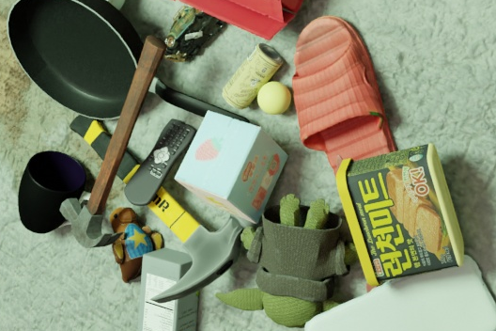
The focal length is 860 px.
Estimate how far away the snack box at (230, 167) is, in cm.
101.7
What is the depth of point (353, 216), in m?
0.96
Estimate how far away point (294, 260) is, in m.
0.96
